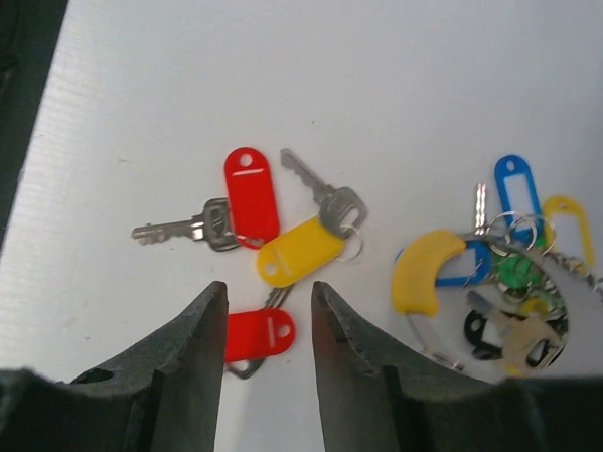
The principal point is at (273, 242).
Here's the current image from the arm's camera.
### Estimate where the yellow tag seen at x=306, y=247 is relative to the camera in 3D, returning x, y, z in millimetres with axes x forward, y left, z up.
(207, -16, -2)

